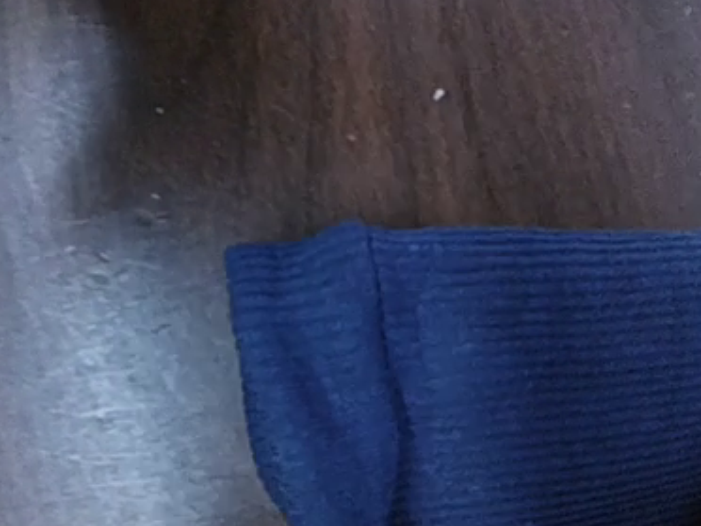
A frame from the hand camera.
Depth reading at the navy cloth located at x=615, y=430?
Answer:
It's roughly 0.101m from the lens.
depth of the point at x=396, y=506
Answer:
0.095m.
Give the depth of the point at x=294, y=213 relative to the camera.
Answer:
It's roughly 0.108m from the lens.
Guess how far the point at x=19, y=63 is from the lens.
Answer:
The point at x=19, y=63 sits about 0.111m away.
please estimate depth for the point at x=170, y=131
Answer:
0.110m, roughly.
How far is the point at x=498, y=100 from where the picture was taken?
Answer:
Close to 0.113m.
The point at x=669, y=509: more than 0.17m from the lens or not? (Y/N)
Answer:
N.
